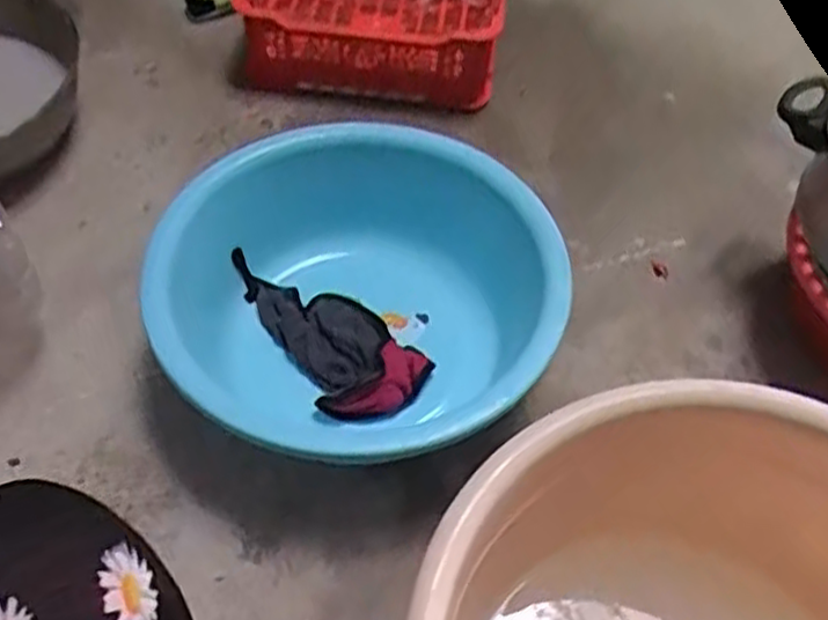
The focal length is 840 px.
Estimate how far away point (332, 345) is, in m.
0.798
